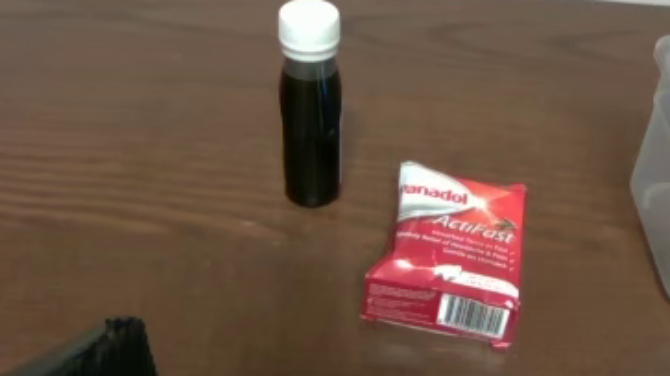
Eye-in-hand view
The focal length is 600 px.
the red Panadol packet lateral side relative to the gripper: Right
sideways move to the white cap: 0.053 meters left
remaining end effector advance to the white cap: 0.208 meters
